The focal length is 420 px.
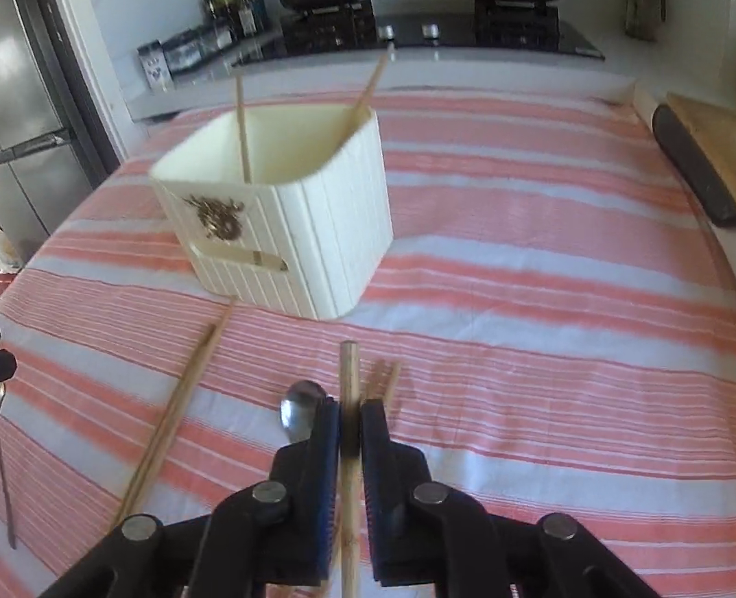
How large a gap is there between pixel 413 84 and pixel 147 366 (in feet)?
1.949

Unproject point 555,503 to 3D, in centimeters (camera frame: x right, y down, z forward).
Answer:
(11.1, 11.9, 20.8)

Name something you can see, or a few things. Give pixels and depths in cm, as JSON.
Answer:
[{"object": "holder", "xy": [278, 214], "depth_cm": 25.6}]

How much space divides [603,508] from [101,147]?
1088mm

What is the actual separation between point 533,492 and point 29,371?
1.514 feet

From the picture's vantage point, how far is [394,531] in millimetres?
67

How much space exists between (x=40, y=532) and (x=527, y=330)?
0.407 m

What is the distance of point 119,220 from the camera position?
48.9cm

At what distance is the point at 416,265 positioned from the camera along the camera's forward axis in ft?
1.164

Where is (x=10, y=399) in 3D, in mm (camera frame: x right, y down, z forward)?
(-360, 103, 303)

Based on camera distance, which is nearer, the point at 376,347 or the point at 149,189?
the point at 376,347

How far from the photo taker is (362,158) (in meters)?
0.287

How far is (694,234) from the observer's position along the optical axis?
34.1 cm

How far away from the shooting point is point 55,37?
0.578 metres

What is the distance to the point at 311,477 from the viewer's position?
0.079 meters

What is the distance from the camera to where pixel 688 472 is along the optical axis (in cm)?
19.7

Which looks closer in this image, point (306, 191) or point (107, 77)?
point (306, 191)

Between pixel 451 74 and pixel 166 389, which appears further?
pixel 451 74
